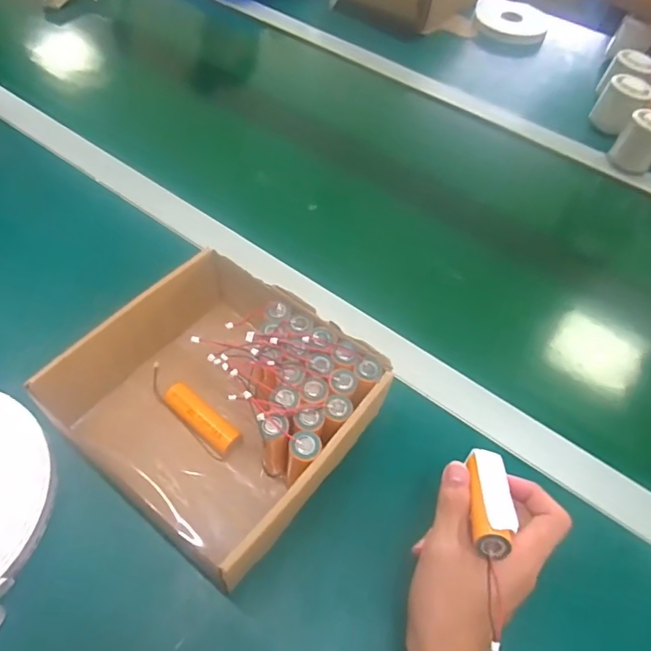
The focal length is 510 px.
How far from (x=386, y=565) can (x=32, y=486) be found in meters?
0.263

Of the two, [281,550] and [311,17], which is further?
[311,17]

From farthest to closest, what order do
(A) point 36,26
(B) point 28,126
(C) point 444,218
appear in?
1. (A) point 36,26
2. (C) point 444,218
3. (B) point 28,126

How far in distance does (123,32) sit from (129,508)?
1.588 meters

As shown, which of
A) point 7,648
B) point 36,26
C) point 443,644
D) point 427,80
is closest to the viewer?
point 443,644

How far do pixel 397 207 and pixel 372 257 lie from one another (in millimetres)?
138

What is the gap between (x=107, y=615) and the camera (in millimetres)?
335

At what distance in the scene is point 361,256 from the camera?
4.005ft

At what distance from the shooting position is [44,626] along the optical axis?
32.8 centimetres

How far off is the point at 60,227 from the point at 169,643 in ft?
1.463

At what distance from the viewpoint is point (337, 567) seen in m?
0.360

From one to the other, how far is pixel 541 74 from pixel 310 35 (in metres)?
0.405

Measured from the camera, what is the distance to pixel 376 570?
361 millimetres

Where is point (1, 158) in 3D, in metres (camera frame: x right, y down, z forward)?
(-0.383, -0.196, 0.598)

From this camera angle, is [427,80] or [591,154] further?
[427,80]

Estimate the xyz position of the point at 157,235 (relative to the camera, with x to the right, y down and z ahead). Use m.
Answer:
(-0.200, -0.107, 0.605)

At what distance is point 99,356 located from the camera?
0.395m

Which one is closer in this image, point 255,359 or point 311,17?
point 255,359

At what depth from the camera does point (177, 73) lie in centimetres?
148.1

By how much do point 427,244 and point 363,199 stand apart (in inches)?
7.43

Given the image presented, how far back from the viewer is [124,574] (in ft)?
1.147

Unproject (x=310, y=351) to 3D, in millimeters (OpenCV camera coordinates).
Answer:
(-11, 20, 385)

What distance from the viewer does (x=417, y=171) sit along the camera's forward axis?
105.1cm
